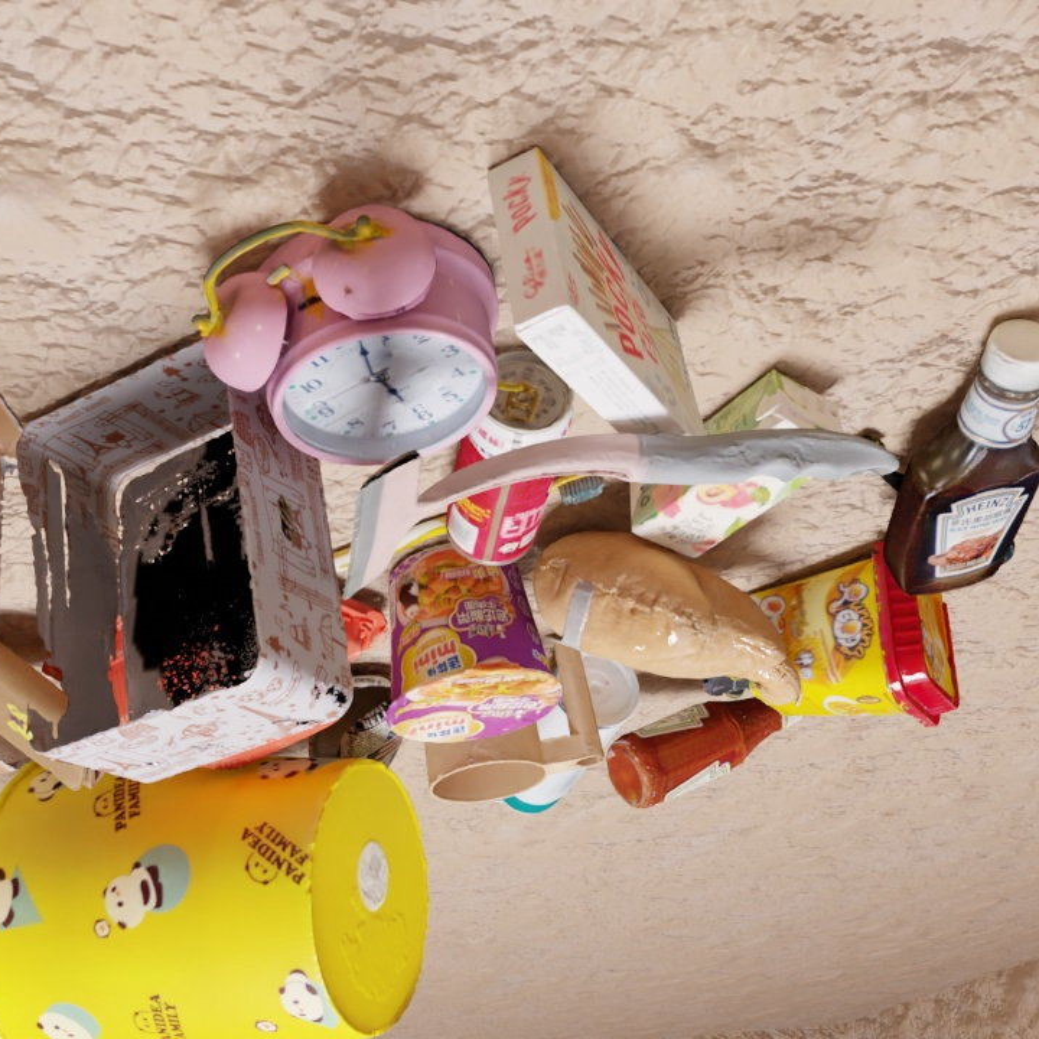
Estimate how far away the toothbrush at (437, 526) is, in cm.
78.8
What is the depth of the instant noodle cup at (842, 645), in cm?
93.5
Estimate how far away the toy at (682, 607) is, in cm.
84.2
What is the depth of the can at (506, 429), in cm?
70.0
